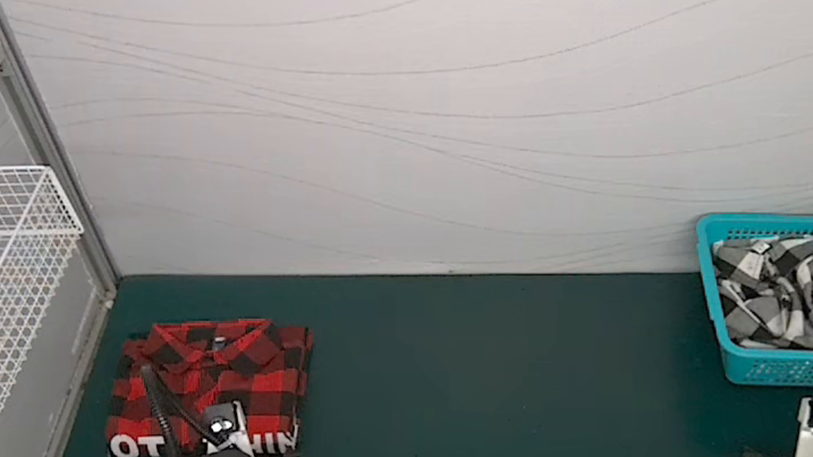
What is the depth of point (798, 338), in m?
1.089
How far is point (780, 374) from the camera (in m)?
1.084
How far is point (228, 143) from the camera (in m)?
1.090
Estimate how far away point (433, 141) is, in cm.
109.9
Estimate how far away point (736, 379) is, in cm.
110.1
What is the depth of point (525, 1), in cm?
94.0
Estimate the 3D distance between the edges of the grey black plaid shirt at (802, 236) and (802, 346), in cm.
15.6
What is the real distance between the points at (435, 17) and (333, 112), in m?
0.191
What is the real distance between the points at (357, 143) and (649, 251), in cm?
47.4
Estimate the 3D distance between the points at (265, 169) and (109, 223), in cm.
26.5
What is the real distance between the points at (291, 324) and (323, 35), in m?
0.380
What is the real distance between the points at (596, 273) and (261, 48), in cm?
57.9
